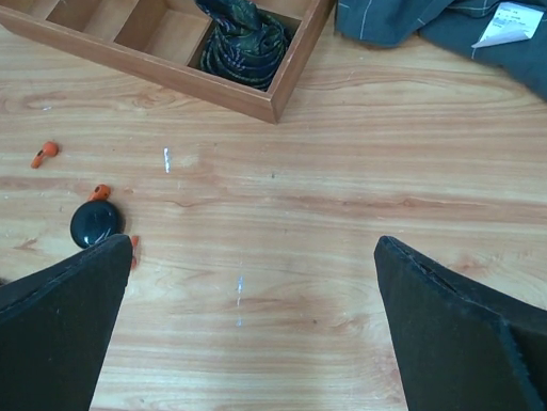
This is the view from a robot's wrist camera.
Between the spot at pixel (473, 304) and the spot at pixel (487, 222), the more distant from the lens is the spot at pixel (487, 222).
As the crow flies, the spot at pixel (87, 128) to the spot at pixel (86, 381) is fourteen inches.
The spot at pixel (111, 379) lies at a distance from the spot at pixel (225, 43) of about twelve inches.
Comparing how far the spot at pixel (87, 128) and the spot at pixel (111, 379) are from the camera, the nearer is the spot at pixel (111, 379).
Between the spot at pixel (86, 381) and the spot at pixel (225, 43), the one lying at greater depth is the spot at pixel (225, 43).
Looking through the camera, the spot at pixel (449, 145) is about fifteen inches away.
